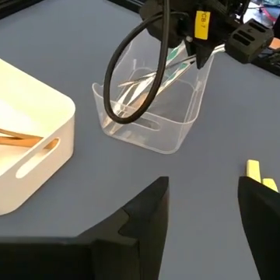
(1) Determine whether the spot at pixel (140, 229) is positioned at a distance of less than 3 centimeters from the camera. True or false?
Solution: False.
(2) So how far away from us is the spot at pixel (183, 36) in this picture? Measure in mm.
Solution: 275 millimeters.
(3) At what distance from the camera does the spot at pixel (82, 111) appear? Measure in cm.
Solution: 40.4 centimeters.
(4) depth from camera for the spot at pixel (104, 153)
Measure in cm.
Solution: 36.2 centimeters.
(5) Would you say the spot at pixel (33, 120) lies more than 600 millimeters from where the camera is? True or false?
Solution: False.
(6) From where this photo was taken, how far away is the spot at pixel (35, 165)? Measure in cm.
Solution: 28.4 centimeters.
